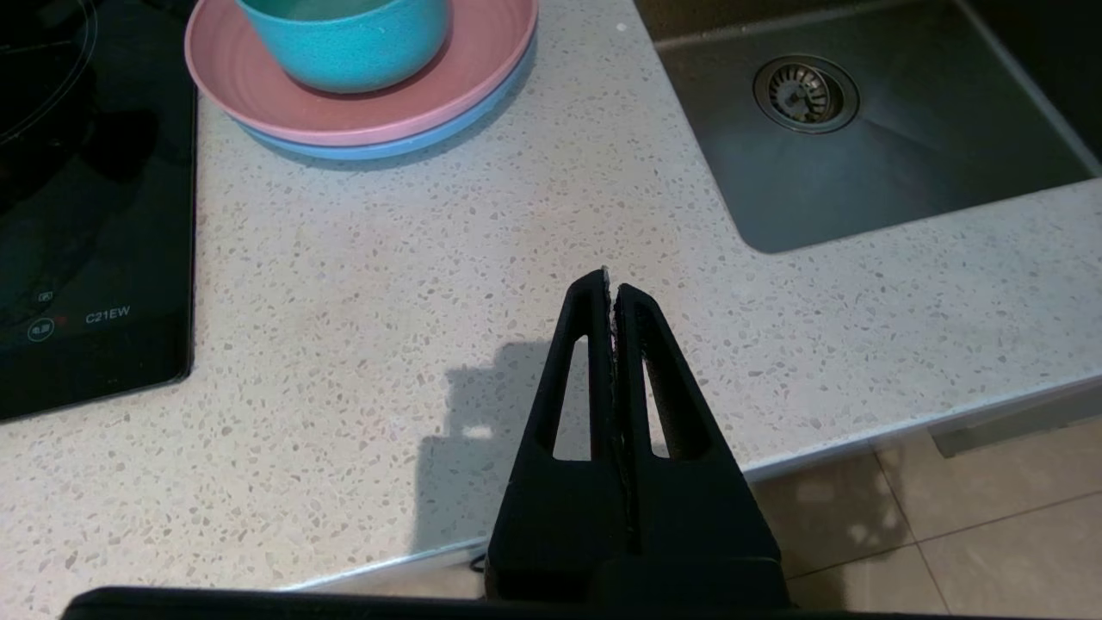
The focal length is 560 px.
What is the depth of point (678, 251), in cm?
29.3
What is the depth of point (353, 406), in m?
0.261
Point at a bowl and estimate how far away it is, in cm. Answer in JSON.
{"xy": [344, 40], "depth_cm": 27.7}
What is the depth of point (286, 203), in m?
0.306
